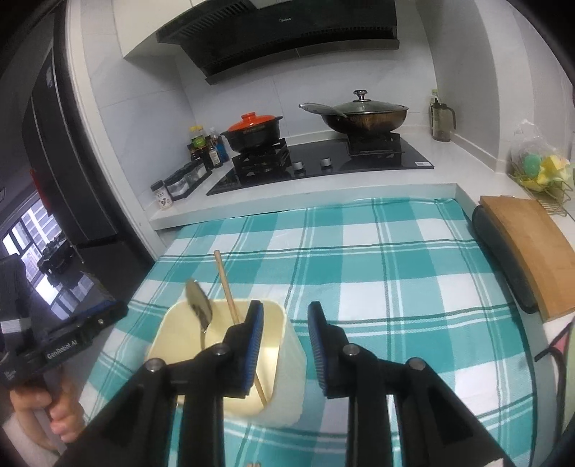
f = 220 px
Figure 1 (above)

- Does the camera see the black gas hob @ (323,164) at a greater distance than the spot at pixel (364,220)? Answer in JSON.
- {"result": true}
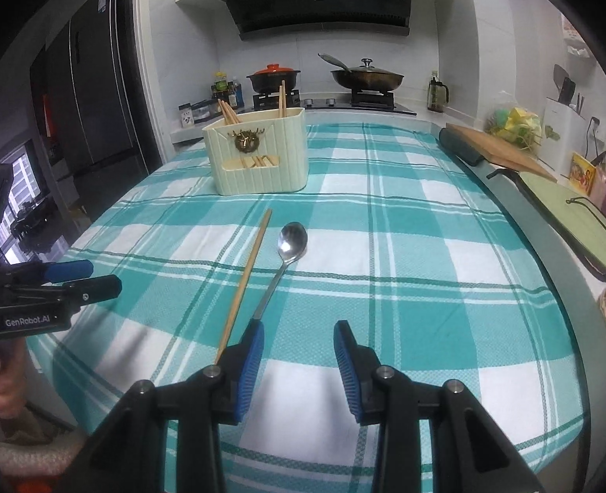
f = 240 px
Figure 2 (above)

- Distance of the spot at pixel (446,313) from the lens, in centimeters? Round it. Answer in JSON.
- {"result_cm": 19}
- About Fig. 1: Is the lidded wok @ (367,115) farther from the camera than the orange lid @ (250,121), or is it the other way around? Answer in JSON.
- {"result": "orange lid"}
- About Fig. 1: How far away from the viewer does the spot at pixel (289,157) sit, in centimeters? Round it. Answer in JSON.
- {"result_cm": 81}
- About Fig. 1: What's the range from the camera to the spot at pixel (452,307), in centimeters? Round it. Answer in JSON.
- {"result_cm": 26}
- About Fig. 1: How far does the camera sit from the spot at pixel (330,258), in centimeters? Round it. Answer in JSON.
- {"result_cm": 43}
